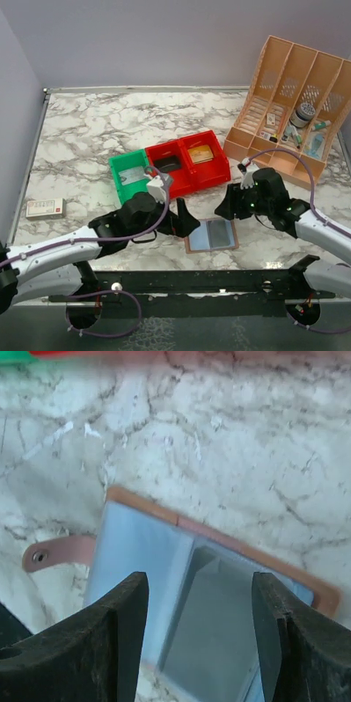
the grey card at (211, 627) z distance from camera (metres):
0.212
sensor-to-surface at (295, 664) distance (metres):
0.077
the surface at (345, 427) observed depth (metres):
0.171
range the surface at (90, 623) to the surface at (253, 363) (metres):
0.160
